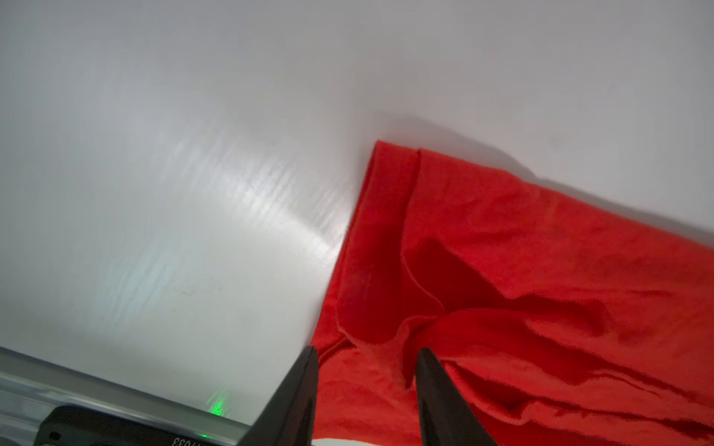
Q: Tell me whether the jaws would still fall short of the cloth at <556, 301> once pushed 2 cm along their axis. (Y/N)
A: Y
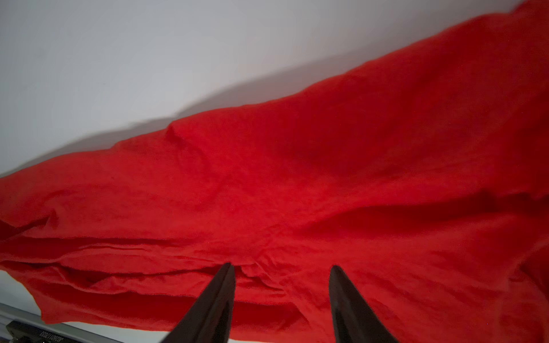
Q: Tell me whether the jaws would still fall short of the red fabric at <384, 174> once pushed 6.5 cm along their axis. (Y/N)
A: N
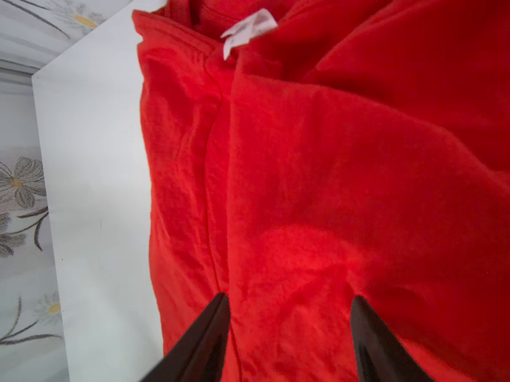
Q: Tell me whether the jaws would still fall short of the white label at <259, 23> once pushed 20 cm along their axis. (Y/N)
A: N
